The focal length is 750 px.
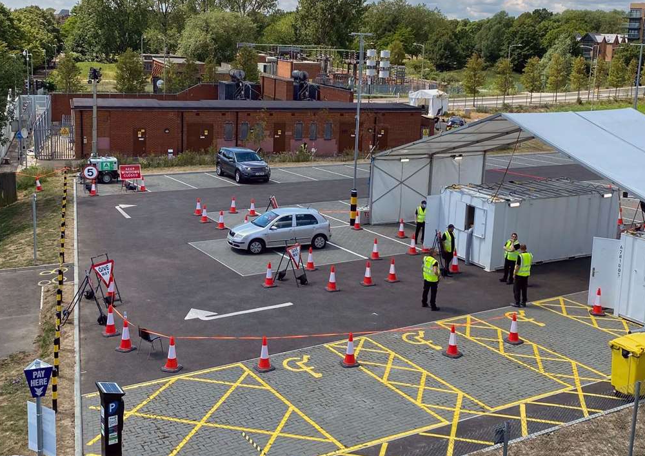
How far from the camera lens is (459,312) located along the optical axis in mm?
19262

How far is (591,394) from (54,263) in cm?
1616

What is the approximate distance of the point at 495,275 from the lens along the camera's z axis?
22.7 meters

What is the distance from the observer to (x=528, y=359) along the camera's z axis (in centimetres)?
1632

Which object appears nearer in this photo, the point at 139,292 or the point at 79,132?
the point at 139,292

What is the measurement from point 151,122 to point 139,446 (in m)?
33.9

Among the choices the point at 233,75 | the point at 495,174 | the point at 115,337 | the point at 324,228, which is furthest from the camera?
the point at 233,75

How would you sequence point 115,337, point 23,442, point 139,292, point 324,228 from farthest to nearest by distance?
point 324,228 > point 139,292 > point 115,337 > point 23,442

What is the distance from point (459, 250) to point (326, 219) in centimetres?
510

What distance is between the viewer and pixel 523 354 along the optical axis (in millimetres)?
16596

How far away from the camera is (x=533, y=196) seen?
23.4m

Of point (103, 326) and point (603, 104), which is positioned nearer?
point (103, 326)

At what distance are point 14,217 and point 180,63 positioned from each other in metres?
51.3

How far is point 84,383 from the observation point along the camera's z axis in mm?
14547

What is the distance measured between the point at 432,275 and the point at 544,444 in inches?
264

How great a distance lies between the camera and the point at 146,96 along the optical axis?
6437cm

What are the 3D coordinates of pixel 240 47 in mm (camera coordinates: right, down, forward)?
(-8254, -18106, 74574)

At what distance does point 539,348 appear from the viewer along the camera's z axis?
17018 mm

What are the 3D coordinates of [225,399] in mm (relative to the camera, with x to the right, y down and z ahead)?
(-1796, 3174, 13939)

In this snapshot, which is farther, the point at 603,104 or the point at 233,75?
the point at 603,104

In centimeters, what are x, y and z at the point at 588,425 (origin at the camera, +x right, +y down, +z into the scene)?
(467, 347, 1328)

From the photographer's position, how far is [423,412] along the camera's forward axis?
13.7 meters

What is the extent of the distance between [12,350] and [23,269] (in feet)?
22.7
